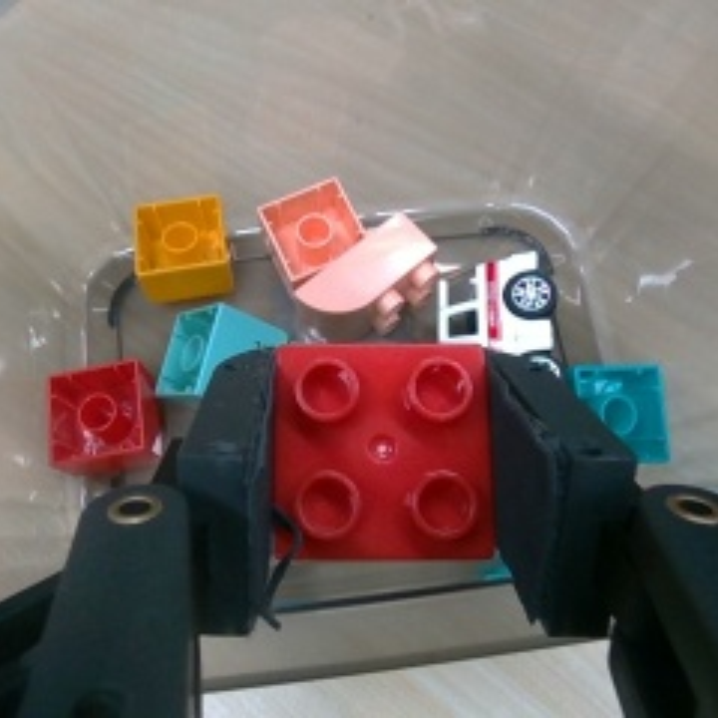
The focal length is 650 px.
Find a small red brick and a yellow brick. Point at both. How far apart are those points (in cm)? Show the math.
Small red brick: at (103, 417), depth ≈ 21.5 cm
Yellow brick: at (183, 249), depth ≈ 23.2 cm
Offset across the image ≈ 6.3 cm
Depth offset = 23.2 − 21.5 = 1.7 cm
Total distance = √(offset across the image² + depth offset²) = √(6.3² + 1.7²) = 6.5 cm
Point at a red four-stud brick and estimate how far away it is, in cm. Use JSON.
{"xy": [381, 450], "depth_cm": 9.4}
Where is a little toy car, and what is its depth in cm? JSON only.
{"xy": [498, 300], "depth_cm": 20.8}
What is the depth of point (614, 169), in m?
0.268
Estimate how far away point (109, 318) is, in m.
0.250
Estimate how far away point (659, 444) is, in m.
0.209
